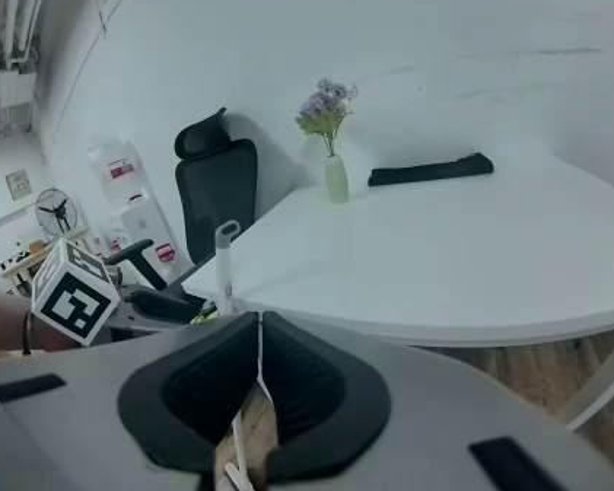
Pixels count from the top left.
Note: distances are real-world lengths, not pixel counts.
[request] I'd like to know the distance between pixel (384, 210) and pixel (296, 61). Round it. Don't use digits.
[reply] Fifty-five centimetres.
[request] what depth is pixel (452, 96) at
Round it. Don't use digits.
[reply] Fifty centimetres.
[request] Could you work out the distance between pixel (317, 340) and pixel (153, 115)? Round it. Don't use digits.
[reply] One hundred twenty-nine centimetres.
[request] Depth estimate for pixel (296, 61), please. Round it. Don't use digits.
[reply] Fifty-six centimetres.
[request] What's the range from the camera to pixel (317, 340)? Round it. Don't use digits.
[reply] Nine centimetres.
